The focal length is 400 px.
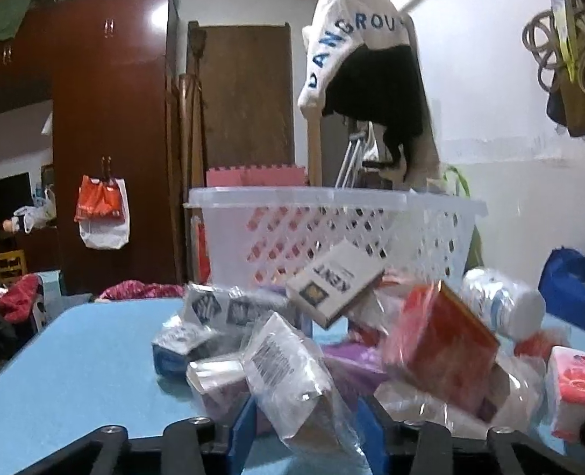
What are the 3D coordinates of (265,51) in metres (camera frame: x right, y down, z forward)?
(-0.217, -1.472, 2.911)

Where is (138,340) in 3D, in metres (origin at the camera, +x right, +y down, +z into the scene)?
(-0.139, 0.088, 0.335)

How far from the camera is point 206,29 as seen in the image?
281.1 cm

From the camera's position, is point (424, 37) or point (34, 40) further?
point (34, 40)

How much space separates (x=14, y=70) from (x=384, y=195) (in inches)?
114.43

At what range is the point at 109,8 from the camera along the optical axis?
2168 mm

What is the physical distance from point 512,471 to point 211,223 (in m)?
0.293

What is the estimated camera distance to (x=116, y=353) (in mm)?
307

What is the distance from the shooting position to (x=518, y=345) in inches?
10.30

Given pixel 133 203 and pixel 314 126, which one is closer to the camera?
pixel 133 203

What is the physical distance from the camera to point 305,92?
137.3 cm

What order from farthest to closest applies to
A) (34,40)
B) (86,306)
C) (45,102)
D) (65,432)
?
(45,102)
(34,40)
(86,306)
(65,432)

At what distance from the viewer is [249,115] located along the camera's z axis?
295.7 cm

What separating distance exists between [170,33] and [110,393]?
9.124 feet

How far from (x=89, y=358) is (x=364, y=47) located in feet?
4.697

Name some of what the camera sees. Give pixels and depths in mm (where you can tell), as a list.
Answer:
- blue table (80, 361): 287 mm
- Kent box (332, 283): 251 mm
- barcode (272, 361): 150 mm
- white plastic basket (338, 232)
- wardrobe (111, 135): 2310 mm
- orange-red box (444, 345): 168 mm

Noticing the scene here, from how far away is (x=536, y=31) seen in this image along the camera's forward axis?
1.999ft

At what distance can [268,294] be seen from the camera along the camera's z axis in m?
0.258
